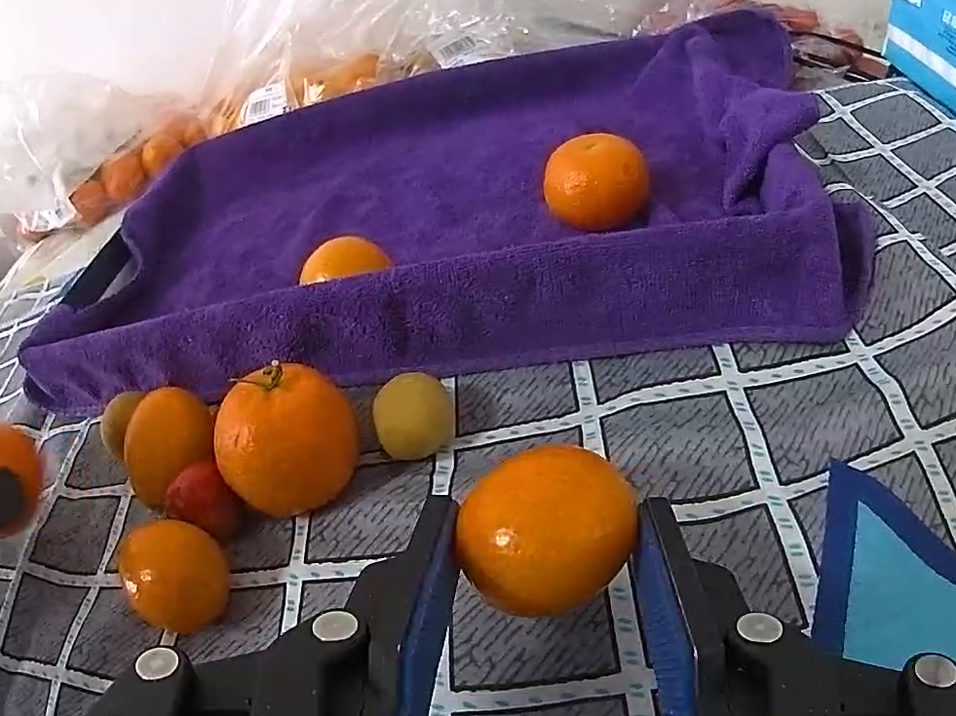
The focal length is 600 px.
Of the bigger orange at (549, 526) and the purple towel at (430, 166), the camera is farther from the purple towel.
